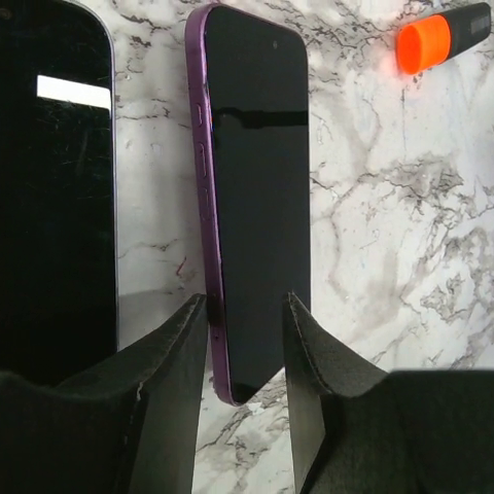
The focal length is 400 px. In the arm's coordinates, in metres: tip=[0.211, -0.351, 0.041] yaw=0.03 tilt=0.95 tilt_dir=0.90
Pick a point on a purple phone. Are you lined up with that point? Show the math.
Purple phone: pixel (247, 66)
Going straight down, the gripper lands at: (230, 297)
Gap right in the image ≈ 0.010 m
Gap up in the image ≈ 0.085 m
Image right, in the arm's axes = (cos(yaw), sin(yaw)) = (cos(0.03), sin(0.03)) = (1.000, 0.030)
Image up, in the arm's axes = (-sin(yaw), cos(yaw)) = (-0.030, 1.000)
Move = gap right × image right + gap up × image up = 0.010 × (1.000, 0.030) + 0.085 × (-0.030, 1.000) = (0.007, 0.085) m
New position = tip + move = (0.211, -0.351) + (0.007, 0.085) = (0.218, -0.266) m
Length of the move = √(0.007² + 0.085²) = 0.085 m
Lined up (within 0.02 m)? 0.085 ≥ 0.02, so no
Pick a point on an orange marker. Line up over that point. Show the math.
Orange marker: pixel (437, 38)
Going straight down, the gripper lands at: (230, 297)
Gap right in the image ≈ 0.147 m
Gap up in the image ≈ 0.122 m
Image right, in the arm's axes = (cos(yaw), sin(yaw)) = (cos(0.03), sin(0.03)) = (1.000, 0.030)
Image up, in the arm's axes = (-sin(yaw), cos(yaw)) = (-0.030, 1.000)
Move = gap right × image right + gap up × image up = 0.147 × (1.000, 0.030) + 0.122 × (-0.030, 1.000) = (0.143, 0.126) m
New position = tip + move = (0.211, -0.351) + (0.143, 0.126) = (0.354, -0.225) m
Length of the move = √(0.143² + 0.126²) = 0.191 m
Already lined up (within 0.02 m)? 0.191 ≥ 0.02, so no
